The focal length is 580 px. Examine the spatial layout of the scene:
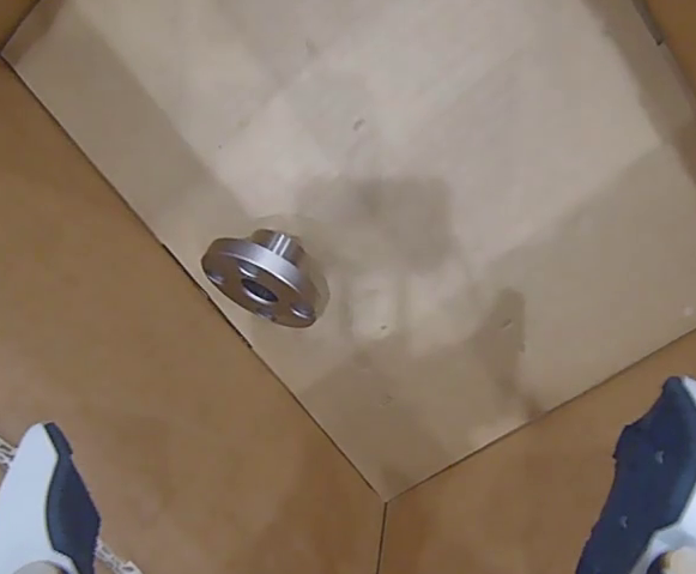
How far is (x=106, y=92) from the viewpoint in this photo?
270 millimetres

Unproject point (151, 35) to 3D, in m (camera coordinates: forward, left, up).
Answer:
(0.262, 0.084, 0.105)

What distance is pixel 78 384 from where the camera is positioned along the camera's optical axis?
0.605ft

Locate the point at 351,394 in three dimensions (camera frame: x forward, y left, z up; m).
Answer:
(0.287, 0.000, -0.055)

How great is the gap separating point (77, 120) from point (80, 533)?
228 mm

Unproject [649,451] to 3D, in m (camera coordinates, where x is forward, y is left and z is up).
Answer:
(0.091, -0.051, -0.027)

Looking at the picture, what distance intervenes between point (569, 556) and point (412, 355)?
0.122m

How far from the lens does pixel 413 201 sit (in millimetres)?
262

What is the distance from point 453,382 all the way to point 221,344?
0.371 feet

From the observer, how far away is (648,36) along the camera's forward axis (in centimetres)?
23.3

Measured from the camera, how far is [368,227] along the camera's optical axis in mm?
267

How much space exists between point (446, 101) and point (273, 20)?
78 millimetres

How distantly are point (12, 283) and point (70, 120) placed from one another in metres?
0.113

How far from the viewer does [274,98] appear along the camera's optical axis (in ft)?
0.856

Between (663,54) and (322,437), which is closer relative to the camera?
(663,54)

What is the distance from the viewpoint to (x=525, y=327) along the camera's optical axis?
0.266 meters

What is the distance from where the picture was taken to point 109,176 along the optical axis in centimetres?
27.9

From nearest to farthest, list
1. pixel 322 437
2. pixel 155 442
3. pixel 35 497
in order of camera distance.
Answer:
pixel 35 497, pixel 155 442, pixel 322 437

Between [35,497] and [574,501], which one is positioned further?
[574,501]

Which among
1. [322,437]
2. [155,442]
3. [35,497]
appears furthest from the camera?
[322,437]

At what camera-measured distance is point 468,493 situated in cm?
25.7

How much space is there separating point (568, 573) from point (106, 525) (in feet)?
0.488

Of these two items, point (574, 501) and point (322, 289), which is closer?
point (574, 501)
